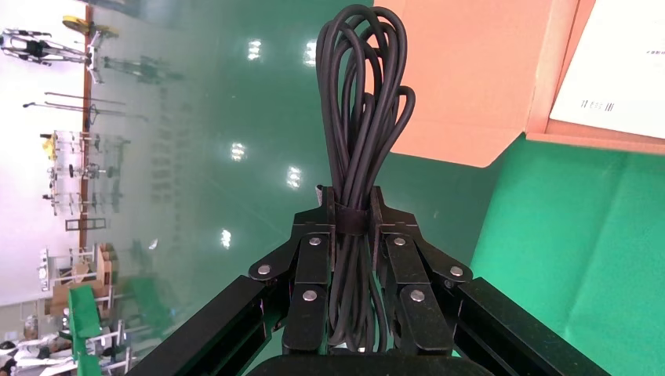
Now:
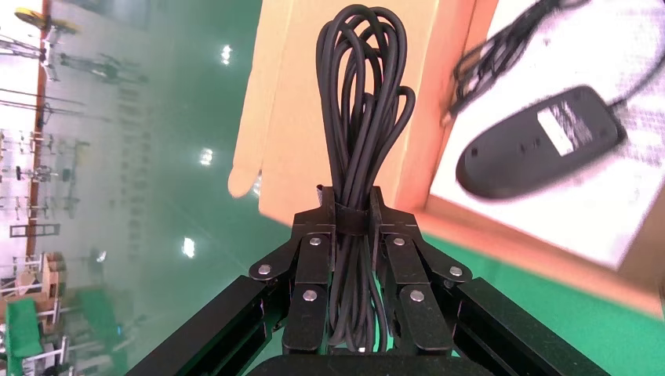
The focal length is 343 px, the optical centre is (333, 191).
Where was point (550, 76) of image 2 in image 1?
out of view
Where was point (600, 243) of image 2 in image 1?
out of view
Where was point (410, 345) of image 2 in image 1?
on the gripper
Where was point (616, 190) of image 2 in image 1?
out of view
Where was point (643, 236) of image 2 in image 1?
out of view
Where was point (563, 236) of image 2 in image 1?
out of view
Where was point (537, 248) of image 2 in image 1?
out of view
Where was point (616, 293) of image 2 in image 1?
out of view
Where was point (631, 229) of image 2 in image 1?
out of view
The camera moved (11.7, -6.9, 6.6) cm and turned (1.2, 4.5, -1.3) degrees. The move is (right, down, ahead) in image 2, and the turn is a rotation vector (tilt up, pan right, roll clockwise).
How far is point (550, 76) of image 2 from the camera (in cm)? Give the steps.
Match in image 1: out of view, so can't triangulate
Estimated depth ≈ 24.2 cm
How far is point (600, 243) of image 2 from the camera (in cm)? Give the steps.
Match in image 1: out of view, so can't triangulate
Estimated depth ≈ 22.5 cm
